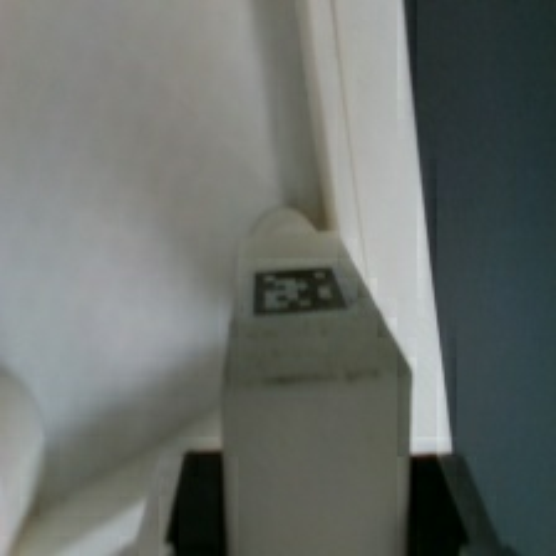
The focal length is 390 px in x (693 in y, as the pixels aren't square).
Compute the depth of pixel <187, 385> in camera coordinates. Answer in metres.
0.15
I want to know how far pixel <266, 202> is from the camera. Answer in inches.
6
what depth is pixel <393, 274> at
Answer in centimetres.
13
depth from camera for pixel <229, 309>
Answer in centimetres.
15
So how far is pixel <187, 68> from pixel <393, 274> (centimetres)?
8
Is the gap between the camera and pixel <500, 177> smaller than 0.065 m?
No
